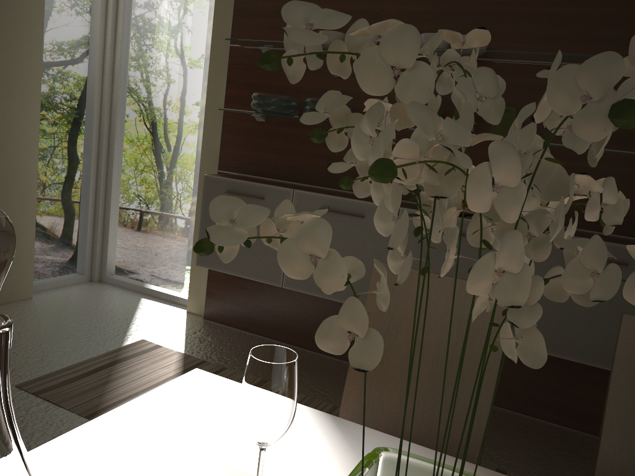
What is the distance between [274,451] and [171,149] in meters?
3.42

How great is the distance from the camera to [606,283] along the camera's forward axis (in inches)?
12.1

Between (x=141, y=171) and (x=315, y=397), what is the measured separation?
2278 mm

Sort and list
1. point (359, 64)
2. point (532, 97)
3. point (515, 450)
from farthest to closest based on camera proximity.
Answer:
1. point (532, 97)
2. point (515, 450)
3. point (359, 64)

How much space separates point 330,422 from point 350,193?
2.34 m

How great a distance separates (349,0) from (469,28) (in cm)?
72

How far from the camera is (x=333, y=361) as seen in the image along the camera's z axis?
3.40 meters

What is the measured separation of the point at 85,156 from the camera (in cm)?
416

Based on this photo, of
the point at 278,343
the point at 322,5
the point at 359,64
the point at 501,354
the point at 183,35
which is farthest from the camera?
the point at 183,35

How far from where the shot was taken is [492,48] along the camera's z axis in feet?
9.41

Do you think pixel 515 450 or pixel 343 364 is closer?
pixel 515 450

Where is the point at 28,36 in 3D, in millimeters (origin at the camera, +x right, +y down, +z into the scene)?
(-1808, -1264, 3444)

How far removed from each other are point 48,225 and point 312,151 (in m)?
2.06

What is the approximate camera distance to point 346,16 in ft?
1.04

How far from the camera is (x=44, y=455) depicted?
2.69 feet

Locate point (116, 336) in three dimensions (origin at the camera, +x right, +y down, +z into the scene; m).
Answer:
(-1.22, 0.60, 3.35)

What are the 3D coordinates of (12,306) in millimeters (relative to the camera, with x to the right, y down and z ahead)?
(-2012, 451, 3622)

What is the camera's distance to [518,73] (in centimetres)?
283

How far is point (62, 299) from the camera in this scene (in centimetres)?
389

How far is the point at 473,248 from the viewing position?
267 cm

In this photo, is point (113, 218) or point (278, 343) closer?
point (278, 343)

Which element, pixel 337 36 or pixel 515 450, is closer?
pixel 515 450

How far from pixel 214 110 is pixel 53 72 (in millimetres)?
1158
